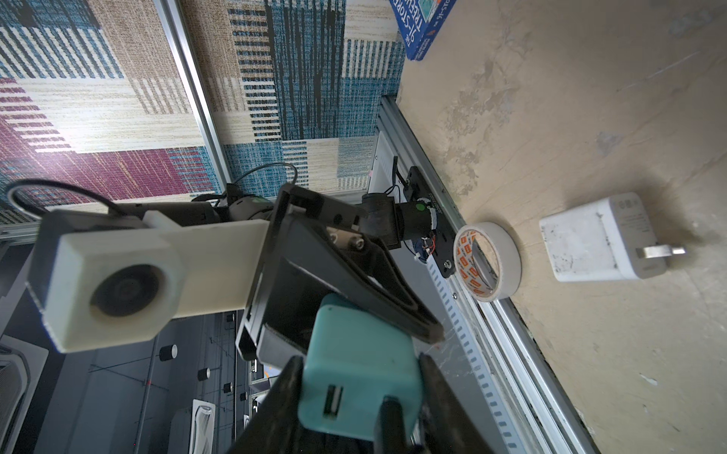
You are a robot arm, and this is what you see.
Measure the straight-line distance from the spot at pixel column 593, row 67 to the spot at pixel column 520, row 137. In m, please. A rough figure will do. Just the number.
0.08

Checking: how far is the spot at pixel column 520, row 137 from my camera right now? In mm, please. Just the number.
267

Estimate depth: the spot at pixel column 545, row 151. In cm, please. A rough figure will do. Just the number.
24

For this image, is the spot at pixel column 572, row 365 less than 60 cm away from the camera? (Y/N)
Y

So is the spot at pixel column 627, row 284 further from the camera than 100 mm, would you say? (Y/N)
Y

